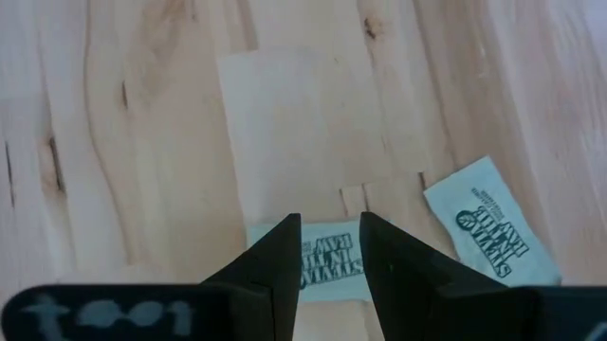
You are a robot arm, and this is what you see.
forward reach from the jaw tips to the packet @ (330, 262) = 0.015 meters
